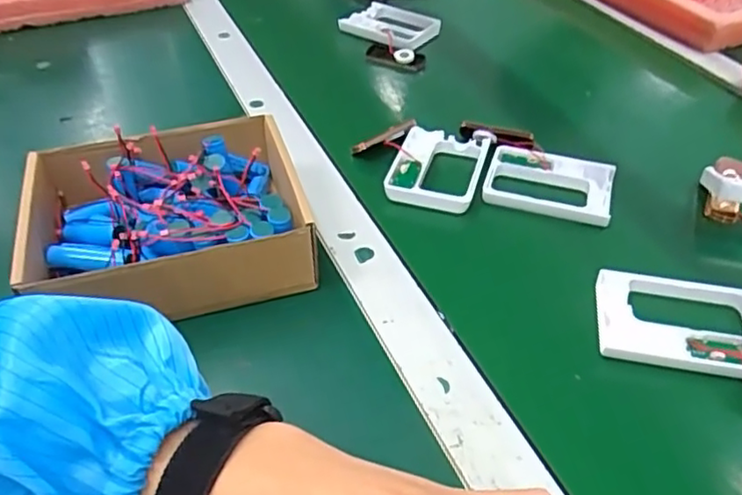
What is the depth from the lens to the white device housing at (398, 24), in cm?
69.1
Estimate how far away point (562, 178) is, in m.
0.482
